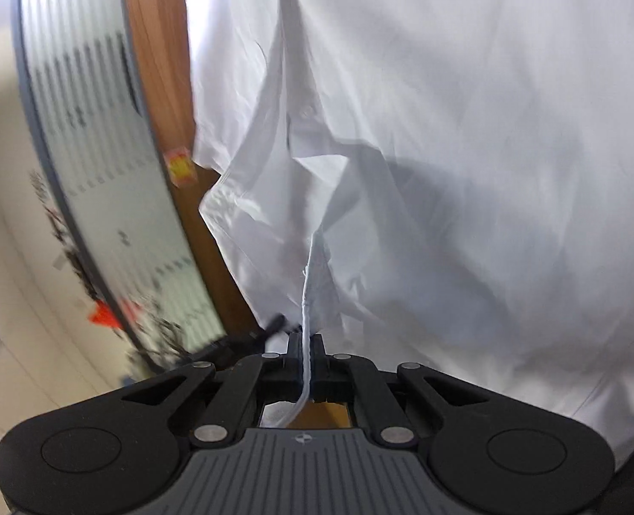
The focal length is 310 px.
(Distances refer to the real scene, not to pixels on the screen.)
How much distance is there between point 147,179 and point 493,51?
53.8 cm

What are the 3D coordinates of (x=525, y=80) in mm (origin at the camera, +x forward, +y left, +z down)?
(74, -67, -57)

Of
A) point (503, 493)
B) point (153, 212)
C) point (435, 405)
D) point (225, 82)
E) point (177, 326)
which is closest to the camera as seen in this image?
point (503, 493)

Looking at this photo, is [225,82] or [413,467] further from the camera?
[225,82]

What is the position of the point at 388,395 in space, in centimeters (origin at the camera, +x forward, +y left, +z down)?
(7.2, -1.8, 3.4)

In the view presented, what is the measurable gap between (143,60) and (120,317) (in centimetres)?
51.4

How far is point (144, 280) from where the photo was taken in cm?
57.2

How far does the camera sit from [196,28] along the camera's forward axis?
0.281 metres

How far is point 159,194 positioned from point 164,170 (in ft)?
0.153

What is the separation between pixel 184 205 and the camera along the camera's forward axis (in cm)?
52.4

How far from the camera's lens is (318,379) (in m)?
0.091

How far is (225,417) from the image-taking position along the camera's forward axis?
0.061 m

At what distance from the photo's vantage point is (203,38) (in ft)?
0.935

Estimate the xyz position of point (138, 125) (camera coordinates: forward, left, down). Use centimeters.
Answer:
(42.8, 28.7, -21.9)

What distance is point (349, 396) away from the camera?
9.0 cm

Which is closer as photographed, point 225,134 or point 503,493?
point 503,493

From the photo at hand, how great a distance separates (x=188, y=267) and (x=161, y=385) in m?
0.560

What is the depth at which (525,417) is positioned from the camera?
5.4 cm

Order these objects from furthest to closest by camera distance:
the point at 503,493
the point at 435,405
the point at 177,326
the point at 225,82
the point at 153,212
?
the point at 177,326, the point at 153,212, the point at 225,82, the point at 435,405, the point at 503,493

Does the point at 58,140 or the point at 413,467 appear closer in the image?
the point at 413,467

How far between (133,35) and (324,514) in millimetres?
564

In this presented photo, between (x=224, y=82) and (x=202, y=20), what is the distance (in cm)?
8.8

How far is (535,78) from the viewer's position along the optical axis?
0.070 m
